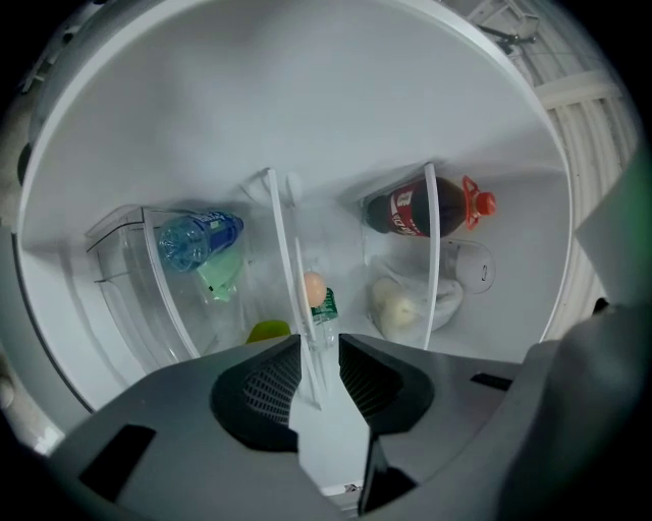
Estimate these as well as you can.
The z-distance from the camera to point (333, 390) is 27.7 cm.
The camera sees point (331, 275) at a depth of 46.8 cm.
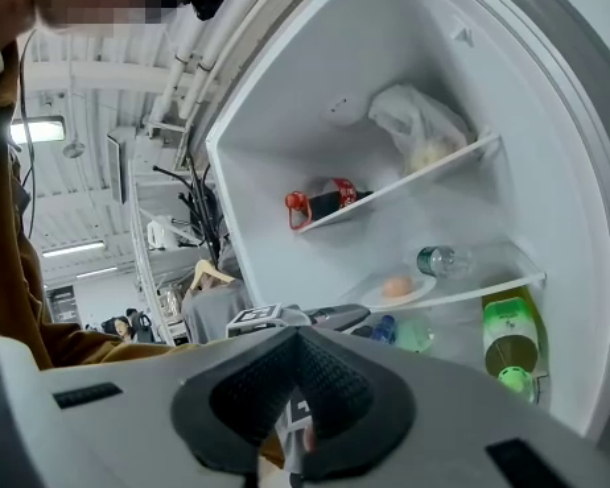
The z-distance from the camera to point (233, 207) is 36.4 cm.
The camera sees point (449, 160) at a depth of 23.7 cm.
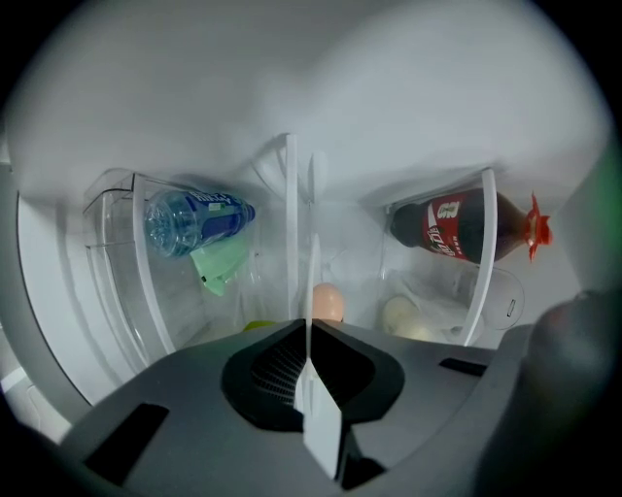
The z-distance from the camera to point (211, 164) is 12.3 cm.
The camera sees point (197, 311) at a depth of 34.5 cm.
